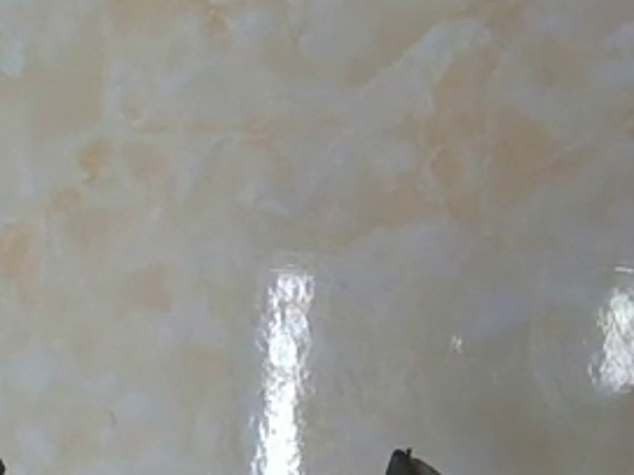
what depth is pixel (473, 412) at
23.0 centimeters
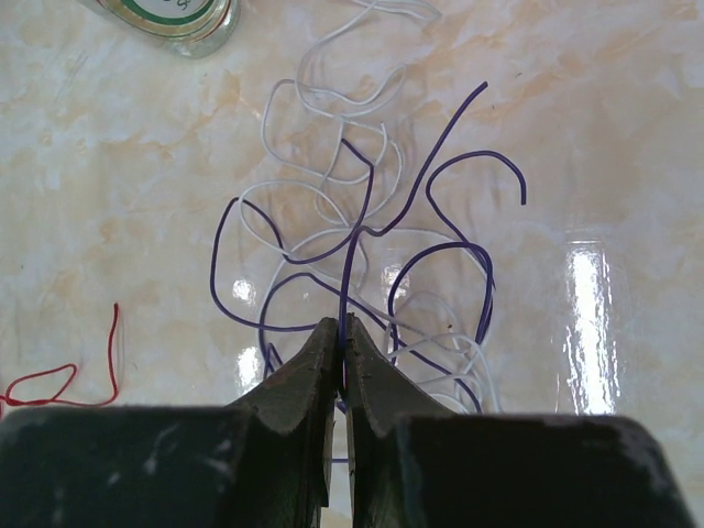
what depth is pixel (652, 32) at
17.9 centimeters
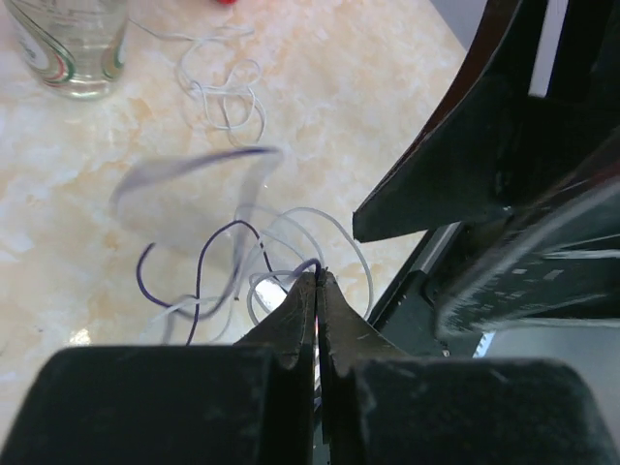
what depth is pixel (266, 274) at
32.6 centimeters
